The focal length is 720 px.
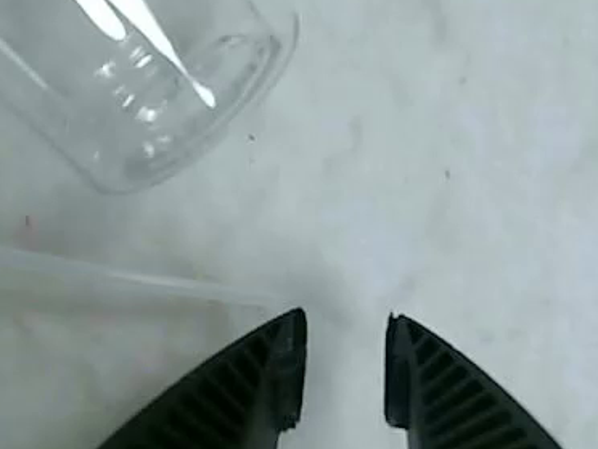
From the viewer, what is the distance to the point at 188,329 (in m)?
0.15

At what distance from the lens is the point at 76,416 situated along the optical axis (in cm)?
14.8

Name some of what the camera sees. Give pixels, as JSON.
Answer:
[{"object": "thin tube", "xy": [44, 269]}, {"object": "clear bottle", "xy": [108, 36]}]

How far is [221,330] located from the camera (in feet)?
0.51

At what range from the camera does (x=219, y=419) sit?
10.3cm

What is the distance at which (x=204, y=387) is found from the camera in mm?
111

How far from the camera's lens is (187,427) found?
10.2 centimetres
